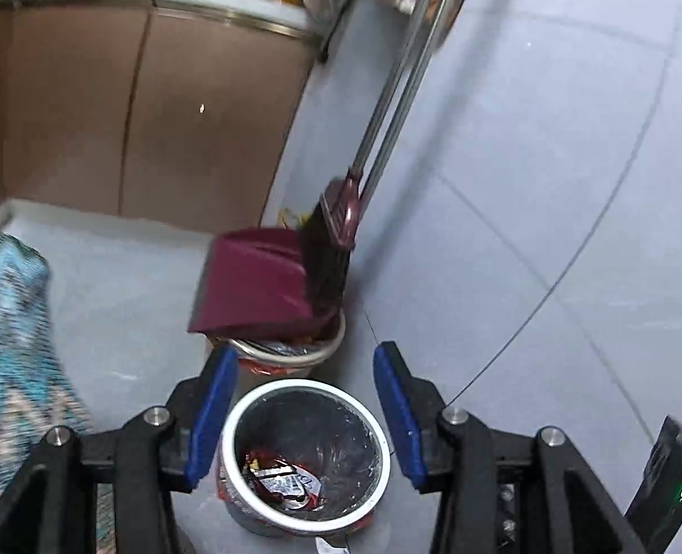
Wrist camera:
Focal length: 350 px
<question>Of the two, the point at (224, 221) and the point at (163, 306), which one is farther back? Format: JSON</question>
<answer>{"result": "point at (224, 221)"}</answer>
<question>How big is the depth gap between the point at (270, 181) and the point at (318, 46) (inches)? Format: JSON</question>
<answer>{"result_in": 9.0}</answer>
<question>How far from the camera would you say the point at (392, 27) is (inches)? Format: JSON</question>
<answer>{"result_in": 23.5}</answer>
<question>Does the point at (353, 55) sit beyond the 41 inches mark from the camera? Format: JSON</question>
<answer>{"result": false}</answer>
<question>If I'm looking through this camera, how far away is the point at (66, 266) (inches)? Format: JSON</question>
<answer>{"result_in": 30.7}</answer>
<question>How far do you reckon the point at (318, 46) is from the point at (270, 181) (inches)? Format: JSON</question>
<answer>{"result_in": 16.5}</answer>
